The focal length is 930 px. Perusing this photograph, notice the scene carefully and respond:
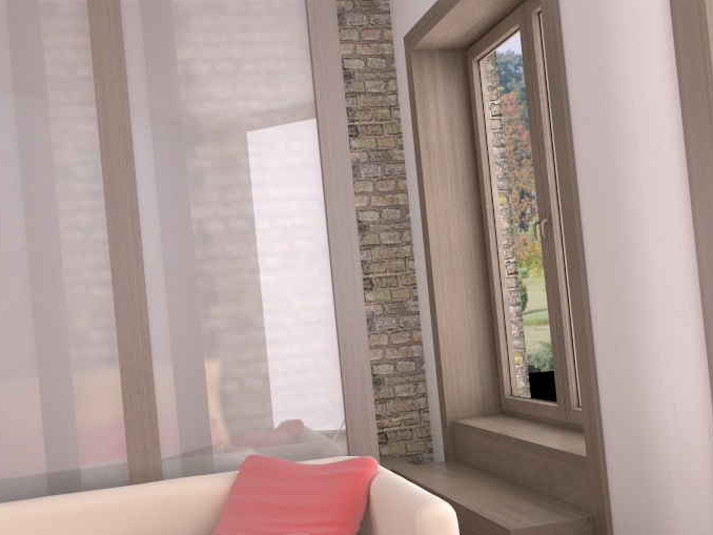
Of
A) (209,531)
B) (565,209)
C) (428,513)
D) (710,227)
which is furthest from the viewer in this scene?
(565,209)

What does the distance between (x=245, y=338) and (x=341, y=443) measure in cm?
47

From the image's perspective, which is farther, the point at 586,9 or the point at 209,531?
the point at 586,9

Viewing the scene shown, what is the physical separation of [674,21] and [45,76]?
2.12m

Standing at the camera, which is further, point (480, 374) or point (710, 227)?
point (480, 374)

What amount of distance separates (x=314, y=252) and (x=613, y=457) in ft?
5.13

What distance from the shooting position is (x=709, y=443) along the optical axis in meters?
3.23

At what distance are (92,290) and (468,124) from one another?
3.37 m

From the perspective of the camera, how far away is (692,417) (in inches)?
128

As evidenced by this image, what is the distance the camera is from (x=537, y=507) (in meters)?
4.15

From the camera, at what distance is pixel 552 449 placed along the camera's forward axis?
427 cm

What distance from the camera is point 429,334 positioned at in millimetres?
5935

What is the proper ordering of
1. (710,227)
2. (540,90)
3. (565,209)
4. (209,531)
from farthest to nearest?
(540,90) > (565,209) > (710,227) > (209,531)

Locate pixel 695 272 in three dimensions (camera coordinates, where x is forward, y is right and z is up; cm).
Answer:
(325, 119, -2)

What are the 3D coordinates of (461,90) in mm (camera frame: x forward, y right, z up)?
(5810, 652, 1099)

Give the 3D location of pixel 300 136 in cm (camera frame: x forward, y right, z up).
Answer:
(310, -19, 43)

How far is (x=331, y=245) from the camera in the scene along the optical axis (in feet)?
10.1

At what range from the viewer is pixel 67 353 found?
2931 mm

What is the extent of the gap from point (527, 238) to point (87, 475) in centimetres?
299

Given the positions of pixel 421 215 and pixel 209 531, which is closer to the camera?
pixel 209 531

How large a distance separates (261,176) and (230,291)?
391 millimetres

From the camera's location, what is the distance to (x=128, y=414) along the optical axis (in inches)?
114

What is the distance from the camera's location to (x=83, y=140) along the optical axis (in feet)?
9.80
